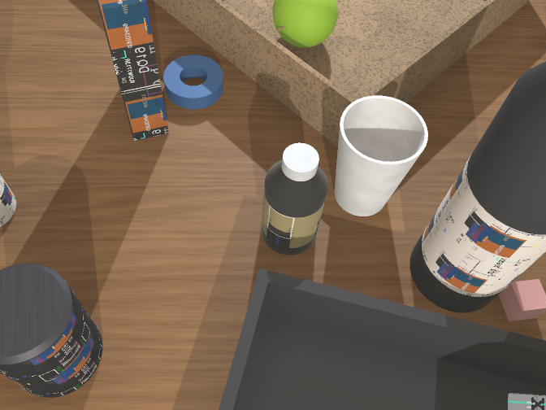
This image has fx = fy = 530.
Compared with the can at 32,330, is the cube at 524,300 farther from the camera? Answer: yes
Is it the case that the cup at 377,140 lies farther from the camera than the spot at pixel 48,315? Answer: yes
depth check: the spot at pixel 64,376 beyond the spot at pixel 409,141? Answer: no
